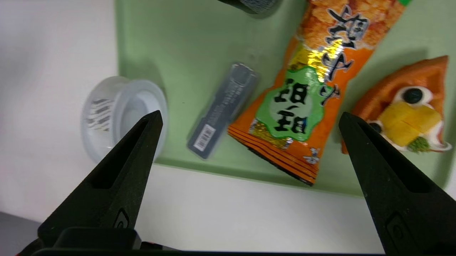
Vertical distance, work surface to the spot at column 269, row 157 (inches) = 1
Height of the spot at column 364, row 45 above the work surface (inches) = 2
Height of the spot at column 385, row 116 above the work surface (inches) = 2
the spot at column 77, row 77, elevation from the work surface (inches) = 0
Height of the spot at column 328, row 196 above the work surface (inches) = 0
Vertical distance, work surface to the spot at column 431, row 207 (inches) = 8
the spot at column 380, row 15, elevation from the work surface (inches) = 2
